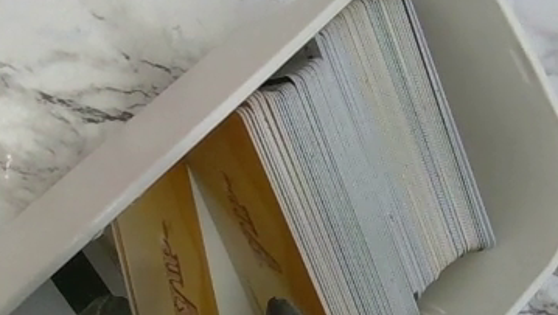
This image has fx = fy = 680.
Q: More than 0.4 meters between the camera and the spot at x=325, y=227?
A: No.
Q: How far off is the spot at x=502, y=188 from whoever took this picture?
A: In camera coordinates, the spot at x=502, y=188 has a depth of 21.3 centimeters.
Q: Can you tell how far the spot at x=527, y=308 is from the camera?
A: Looking through the camera, the spot at x=527, y=308 is about 31.0 centimeters away.
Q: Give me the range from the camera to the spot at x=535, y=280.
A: From the lens, the spot at x=535, y=280 is about 19.5 centimeters away.
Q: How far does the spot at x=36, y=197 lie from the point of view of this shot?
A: Seen from the camera, the spot at x=36, y=197 lies at a depth of 20.2 centimeters.
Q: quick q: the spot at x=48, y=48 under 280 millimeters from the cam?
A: Yes.
